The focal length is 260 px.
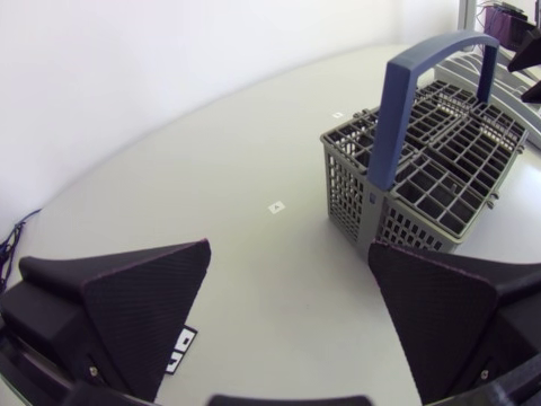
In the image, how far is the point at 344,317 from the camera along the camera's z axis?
0.735 feet

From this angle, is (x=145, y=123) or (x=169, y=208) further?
(x=145, y=123)

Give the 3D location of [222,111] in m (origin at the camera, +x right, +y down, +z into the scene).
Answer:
(-0.109, -0.201, 0.534)

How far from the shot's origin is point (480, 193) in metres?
0.147

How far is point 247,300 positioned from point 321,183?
18.3 centimetres

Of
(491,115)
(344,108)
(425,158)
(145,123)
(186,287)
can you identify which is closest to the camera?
(186,287)

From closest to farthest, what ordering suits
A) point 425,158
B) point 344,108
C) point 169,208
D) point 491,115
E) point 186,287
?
point 186,287 < point 425,158 < point 491,115 < point 169,208 < point 344,108

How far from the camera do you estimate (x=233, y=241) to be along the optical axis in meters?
0.309

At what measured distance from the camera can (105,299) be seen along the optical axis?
0.045 m

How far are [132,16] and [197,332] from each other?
0.561m

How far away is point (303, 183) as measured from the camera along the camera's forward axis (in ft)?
1.145

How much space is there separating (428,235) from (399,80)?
4.10 inches

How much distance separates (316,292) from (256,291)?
63 mm

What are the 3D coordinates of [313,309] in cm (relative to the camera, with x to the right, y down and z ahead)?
(4.1, 10.7, 23.7)

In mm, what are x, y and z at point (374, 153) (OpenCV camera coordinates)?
(71, -33, 162)

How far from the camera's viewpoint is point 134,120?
1.668 feet

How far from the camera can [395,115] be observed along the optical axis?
131mm

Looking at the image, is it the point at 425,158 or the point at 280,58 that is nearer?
the point at 425,158

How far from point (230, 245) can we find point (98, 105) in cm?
43.9

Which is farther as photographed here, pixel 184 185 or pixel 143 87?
pixel 143 87

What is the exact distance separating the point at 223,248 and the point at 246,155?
0.175 m

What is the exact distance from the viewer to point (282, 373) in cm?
20.0

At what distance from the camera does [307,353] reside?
0.685 feet
